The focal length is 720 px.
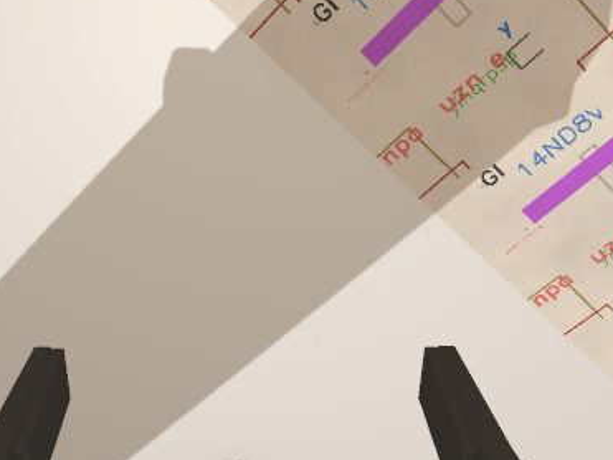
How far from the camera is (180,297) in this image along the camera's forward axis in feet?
0.853

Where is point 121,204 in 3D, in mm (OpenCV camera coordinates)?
(-64, -9, 243)

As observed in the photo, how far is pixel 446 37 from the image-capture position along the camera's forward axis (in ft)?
0.727

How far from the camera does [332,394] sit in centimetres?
28.1

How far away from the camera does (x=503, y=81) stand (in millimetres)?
228

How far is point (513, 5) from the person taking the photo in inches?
8.59

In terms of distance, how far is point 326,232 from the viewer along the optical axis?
25.0cm

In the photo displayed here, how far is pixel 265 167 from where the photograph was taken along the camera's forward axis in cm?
23.9

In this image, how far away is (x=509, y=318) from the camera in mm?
268

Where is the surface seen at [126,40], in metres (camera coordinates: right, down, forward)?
(-0.056, -0.059, 0.218)

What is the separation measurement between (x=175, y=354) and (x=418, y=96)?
5.13 inches

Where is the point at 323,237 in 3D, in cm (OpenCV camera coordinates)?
(0.5, 0.3, 25.1)

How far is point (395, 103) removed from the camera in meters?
0.230
